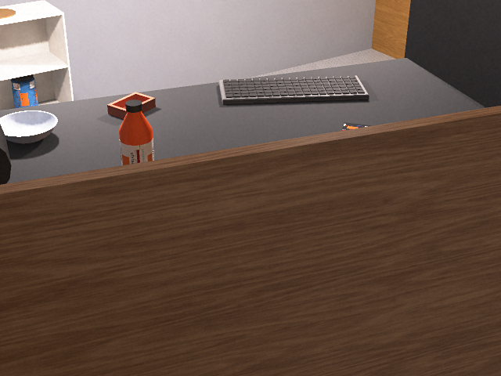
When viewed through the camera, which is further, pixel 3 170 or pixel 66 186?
pixel 3 170

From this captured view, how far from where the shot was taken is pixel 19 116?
67.10 inches

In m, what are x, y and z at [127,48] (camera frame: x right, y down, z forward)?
(-0.626, -0.714, 3.907)

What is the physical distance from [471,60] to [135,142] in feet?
2.970

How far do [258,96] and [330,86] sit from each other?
193mm

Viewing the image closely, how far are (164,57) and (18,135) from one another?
96.52 inches

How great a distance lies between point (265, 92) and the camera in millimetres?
1861

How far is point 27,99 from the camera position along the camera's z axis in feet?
8.412

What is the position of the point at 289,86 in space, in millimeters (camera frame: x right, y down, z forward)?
(96, -251, 1895)

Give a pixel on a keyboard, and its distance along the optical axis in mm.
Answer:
[292, 90], 1873 mm

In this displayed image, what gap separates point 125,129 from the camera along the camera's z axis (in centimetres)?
139.7

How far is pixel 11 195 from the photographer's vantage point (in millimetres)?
761

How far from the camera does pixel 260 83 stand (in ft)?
6.273

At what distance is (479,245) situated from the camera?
40.81 inches

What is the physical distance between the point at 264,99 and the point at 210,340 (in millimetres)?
984

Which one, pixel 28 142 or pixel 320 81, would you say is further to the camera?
pixel 320 81

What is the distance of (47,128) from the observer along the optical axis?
5.540 ft

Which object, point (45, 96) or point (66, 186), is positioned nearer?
point (66, 186)
